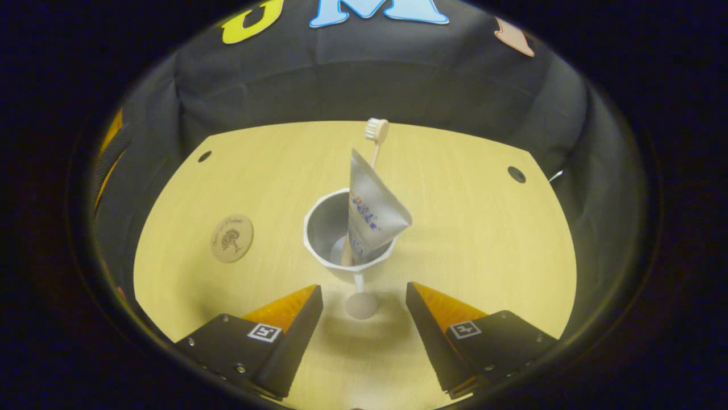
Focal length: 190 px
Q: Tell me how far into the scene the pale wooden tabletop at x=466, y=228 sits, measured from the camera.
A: 9.3 inches
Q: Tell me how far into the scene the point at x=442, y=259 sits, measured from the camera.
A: 8.3 inches
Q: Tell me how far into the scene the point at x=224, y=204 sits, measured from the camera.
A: 10.8 inches
